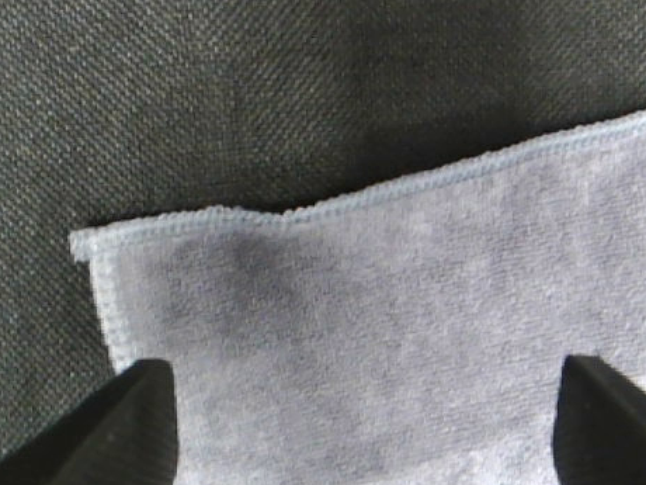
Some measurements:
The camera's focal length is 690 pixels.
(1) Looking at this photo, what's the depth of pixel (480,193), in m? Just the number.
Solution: 0.178
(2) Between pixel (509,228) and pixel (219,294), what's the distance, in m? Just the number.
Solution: 0.077
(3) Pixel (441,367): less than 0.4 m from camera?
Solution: yes
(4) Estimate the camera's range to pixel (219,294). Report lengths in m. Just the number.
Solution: 0.181
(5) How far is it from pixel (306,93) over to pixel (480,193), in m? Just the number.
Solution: 0.052
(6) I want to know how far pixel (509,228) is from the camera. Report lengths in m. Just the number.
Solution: 0.180
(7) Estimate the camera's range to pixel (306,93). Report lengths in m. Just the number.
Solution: 0.174
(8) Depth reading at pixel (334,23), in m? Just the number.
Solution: 0.172
